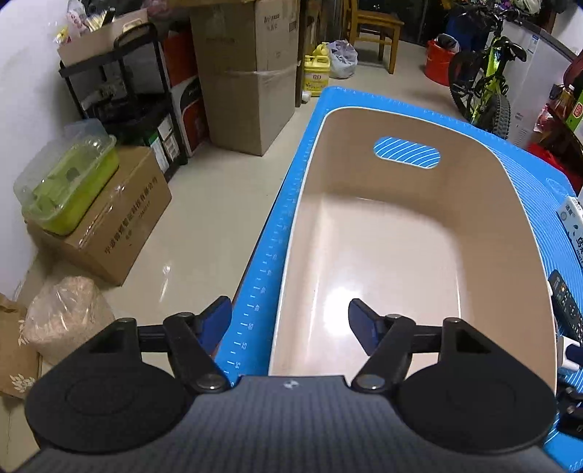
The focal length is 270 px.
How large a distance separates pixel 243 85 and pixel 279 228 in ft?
2.404

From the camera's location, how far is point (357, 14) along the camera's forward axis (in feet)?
4.339

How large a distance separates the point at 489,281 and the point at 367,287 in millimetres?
134

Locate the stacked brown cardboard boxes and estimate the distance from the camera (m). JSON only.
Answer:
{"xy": [247, 73], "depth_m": 0.766}

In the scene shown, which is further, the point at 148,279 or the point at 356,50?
the point at 356,50

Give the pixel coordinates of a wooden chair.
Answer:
(375, 28)

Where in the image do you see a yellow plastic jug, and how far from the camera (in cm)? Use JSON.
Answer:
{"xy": [317, 74], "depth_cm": 125.5}

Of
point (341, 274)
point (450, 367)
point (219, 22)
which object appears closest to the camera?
point (450, 367)

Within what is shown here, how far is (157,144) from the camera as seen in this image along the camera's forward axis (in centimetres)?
84.2

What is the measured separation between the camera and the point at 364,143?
27.9cm

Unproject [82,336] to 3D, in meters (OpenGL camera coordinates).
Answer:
(-0.537, -0.254, -0.501)

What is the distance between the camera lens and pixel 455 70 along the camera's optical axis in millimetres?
1231

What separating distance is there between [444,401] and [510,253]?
22.9 centimetres

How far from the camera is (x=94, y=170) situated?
0.580 m

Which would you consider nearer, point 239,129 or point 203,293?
point 203,293

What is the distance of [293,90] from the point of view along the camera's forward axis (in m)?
1.112

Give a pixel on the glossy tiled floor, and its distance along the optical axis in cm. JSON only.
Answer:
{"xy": [182, 247], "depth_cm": 82.0}

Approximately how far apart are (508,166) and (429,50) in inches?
74.53

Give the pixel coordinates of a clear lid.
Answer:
(69, 178)

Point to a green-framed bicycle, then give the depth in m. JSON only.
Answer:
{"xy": [488, 84], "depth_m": 0.723}

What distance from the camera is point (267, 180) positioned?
991 mm

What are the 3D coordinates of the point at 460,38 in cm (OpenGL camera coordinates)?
(134.6, 159.5, -141.6)

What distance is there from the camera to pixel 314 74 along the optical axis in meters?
1.252
